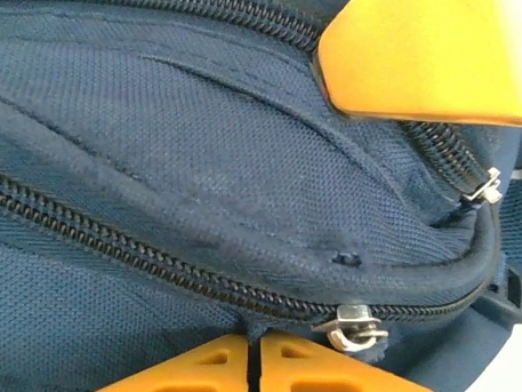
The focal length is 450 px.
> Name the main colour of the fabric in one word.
Blue
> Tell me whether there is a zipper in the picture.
Yes, there is a zipper in the picture.
> How far laterally do the gripper fingers have to travel to be aligned with the metal slider near (355, 327) in inches?
right 0.7 inches
> How far from the camera would you say the metal slider near (355, 327) is in inches?
3.2 inches
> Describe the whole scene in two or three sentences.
A close-up shows a dark blue fabric bag with black zippers running across it and silver metal sliders on them. Smooth yellow-orange parts show at the bottom edge and in the upper right corner. A bright white background is visible at the lower right.
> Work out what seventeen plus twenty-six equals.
Forty-three
